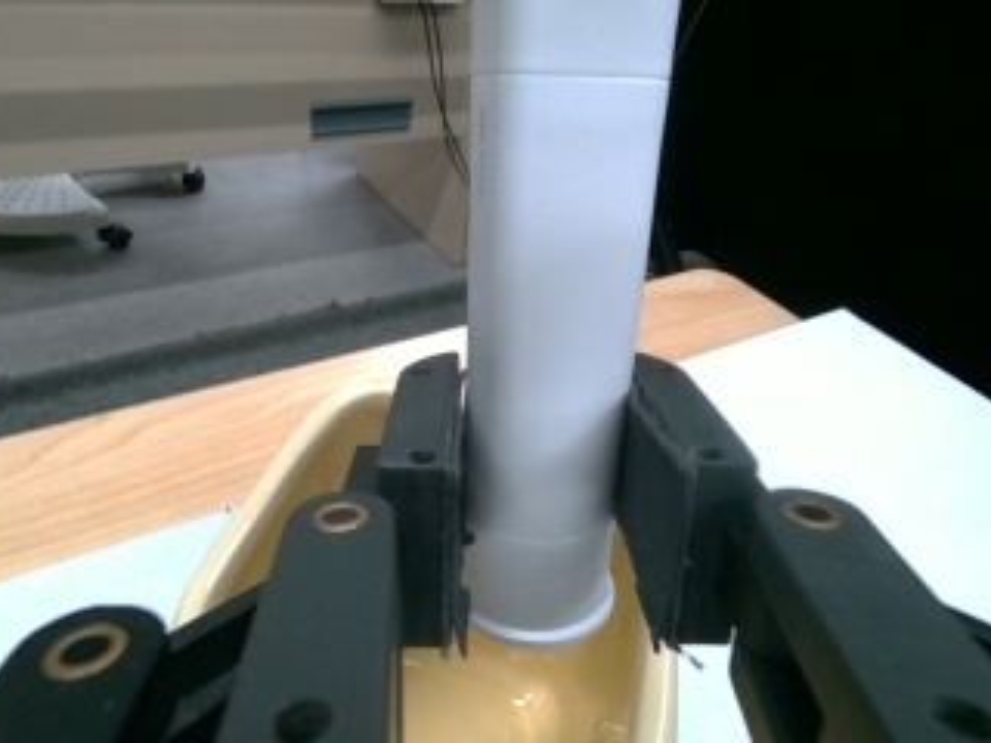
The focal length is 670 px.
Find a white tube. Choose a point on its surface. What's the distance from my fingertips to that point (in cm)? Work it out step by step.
Where the fingertips would meet: at (526, 416), depth: about 11.4 cm
White tube: at (562, 311), depth: about 8.4 cm
Ahead = object depth - fingertip depth = 8.4 - 11.4 = -3.0 cm
Right of the fingertips: about 0.2 cm
Down from the fingertips: about -1.5 cm
Total distance = sqrt(ahead^2 + right^2 + down^2) = sqrt((-3.0)^2 + 0.2^2 + (-1.5)^2) = 3.4 cm
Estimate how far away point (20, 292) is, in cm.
136.6
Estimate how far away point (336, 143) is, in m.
1.307
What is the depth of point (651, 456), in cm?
8.4
